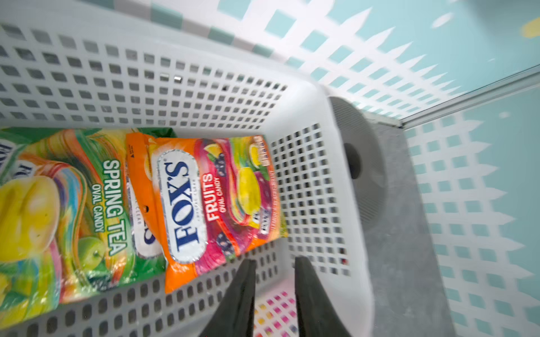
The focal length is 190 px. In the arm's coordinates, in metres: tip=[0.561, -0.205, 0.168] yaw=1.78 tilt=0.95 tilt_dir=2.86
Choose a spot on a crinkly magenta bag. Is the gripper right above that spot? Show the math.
Crinkly magenta bag: pixel (205, 188)
Spot straight below the gripper: (209, 252)
Gap right in the picture ~ -0.011 m
Gap up in the picture ~ 0.058 m
Picture right, in the arm's axes = (cos(yaw), sin(yaw)) = (cos(1.78), sin(1.78)) = (-0.208, 0.978)
Picture up, in the arm's axes = (-sin(yaw), cos(yaw)) = (-0.978, -0.208)
Move = gap right * picture right + gap up * picture up = -0.011 * (-0.208, 0.978) + 0.058 * (-0.978, -0.208) = (-0.054, -0.023) m
Target = tip + move = (0.561, -0.205) + (-0.054, -0.023) = (0.507, -0.228) m
Length of the move = sqrt((-0.054)**2 + (-0.023)**2) = 0.059 m
Lined up (within 0.02 m)? 0.059 >= 0.02, so no
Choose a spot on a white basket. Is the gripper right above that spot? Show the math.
White basket: pixel (94, 68)
Spot straight below the gripper: (209, 252)
Gap right in the picture ~ -0.106 m
Gap up in the picture ~ 0.120 m
Picture right, in the arm's axes = (cos(yaw), sin(yaw)) = (cos(1.78), sin(1.78)) = (-0.208, 0.978)
Picture up, in the arm's axes = (-sin(yaw), cos(yaw)) = (-0.978, -0.208)
Move = gap right * picture right + gap up * picture up = -0.106 * (-0.208, 0.978) + 0.120 * (-0.978, -0.208) = (-0.095, -0.129) m
Target = tip + move = (0.561, -0.205) + (-0.095, -0.129) = (0.466, -0.334) m
Length of the move = sqrt((-0.095)**2 + (-0.129)**2) = 0.160 m
Lined up (within 0.02 m)? 0.160 >= 0.02, so no
